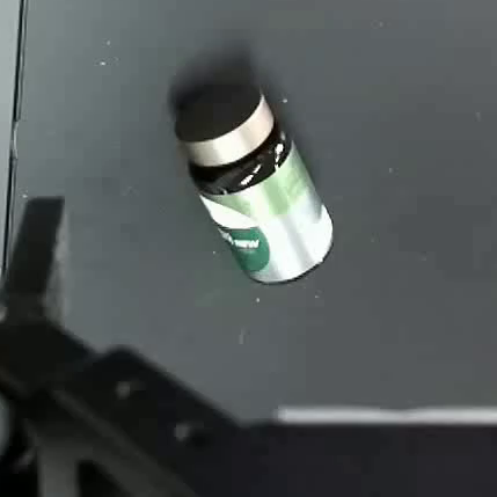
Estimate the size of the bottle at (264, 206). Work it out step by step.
Physical size ~ 12.8 cm
Endpoints: (206, 88), (299, 275)
Size in the image = sqrt((299 - 206)**2 + (275 - 88)**2) = 209 px
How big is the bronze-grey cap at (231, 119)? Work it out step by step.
Physical size ~ 5.3 cm
Endpoints: (182, 144), (266, 102)
Size in the image = sqrt((266 - 182)**2 + (144 - 102)**2) = 94 px
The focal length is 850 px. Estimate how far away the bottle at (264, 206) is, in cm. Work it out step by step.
Distance = focal length * physical size / size in the image = 850 * 12.8 / 209 = 52.1 cm
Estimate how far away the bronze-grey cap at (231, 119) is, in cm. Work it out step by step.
Distance = focal length * physical size / size in the image = 850 * 5.3 / 94 = 47.9 cm
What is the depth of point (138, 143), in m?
0.524
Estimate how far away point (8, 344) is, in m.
0.108
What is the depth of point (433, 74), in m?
0.557
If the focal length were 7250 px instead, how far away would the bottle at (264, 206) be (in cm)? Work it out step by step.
Distance = focal length * physical size / size in the image = 7250 * 12.8 / 209 = 444.0 cm
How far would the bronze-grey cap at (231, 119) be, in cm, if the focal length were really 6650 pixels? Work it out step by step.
Distance = focal length * physical size / size in the image = 6650 * 5.3 / 94 = 374.9 cm
